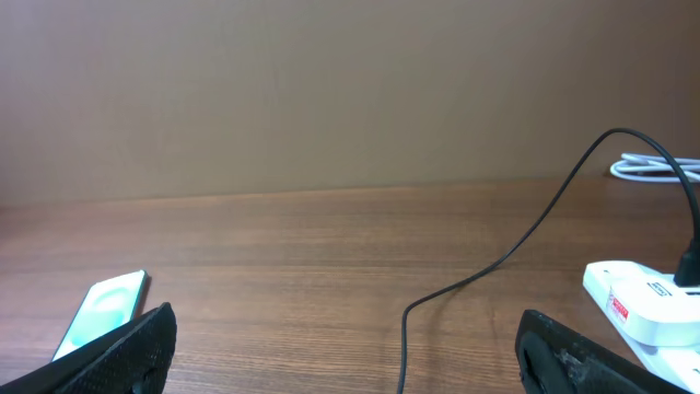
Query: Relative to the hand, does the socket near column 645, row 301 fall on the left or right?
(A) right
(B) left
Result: (A) right
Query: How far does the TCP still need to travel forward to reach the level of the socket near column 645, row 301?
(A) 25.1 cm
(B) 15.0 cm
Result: (B) 15.0 cm
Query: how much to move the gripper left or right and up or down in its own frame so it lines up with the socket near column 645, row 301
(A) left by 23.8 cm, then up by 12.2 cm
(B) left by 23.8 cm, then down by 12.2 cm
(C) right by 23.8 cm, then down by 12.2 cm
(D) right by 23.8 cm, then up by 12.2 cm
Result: (C) right by 23.8 cm, then down by 12.2 cm
